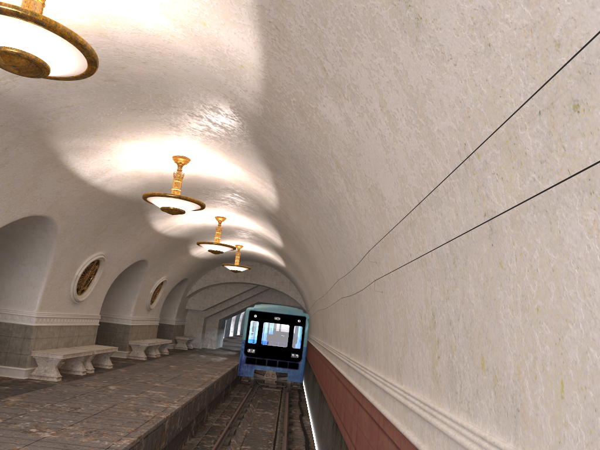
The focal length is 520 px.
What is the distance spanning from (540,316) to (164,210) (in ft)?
24.4

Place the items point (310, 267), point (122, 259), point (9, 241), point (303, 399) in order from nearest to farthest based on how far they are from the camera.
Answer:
point (9, 241) < point (310, 267) < point (122, 259) < point (303, 399)

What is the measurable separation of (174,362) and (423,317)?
14.4 m

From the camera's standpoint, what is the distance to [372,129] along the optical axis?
2.96 meters

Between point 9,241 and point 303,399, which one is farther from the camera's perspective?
point 303,399

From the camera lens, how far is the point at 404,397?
322 centimetres

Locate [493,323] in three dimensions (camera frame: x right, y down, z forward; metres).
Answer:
(0.69, 0.35, 1.85)

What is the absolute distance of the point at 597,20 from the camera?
3.53 ft

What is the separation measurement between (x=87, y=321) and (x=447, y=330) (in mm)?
11587

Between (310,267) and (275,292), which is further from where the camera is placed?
(275,292)

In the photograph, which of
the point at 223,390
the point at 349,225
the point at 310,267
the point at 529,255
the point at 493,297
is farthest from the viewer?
the point at 223,390

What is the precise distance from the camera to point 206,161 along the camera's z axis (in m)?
8.51

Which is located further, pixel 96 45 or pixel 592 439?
pixel 96 45

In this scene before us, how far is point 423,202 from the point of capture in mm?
2536

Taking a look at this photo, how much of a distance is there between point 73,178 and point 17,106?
2433 mm

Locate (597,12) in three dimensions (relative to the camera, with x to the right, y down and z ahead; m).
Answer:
(0.61, -0.44, 1.07)

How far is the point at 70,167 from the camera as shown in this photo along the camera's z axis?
7972mm

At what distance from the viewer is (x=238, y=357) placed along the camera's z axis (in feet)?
68.2

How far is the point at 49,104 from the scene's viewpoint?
6.18 metres

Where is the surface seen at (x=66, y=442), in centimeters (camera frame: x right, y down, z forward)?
(-256, 238, 569)

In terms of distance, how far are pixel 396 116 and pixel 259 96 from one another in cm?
257

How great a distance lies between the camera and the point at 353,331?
609 cm

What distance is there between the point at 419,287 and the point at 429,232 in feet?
1.48
